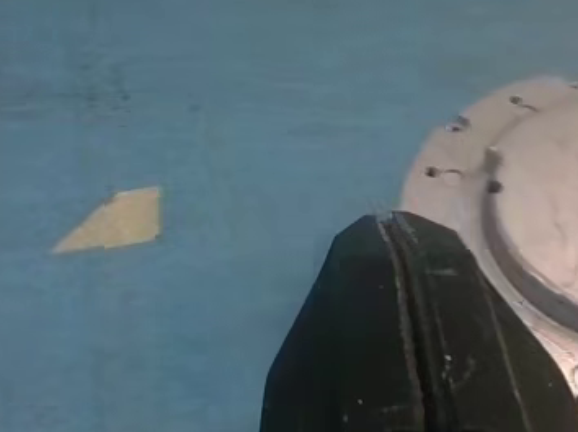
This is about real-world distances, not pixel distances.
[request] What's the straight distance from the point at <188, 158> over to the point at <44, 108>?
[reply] 6.2 cm
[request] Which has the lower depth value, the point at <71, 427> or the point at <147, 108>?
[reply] The point at <71, 427>
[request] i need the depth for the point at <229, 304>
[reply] 17.2 cm
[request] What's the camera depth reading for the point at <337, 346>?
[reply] 6.8 cm
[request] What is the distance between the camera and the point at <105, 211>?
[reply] 19.7 cm
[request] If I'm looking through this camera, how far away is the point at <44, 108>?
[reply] 23.9 cm
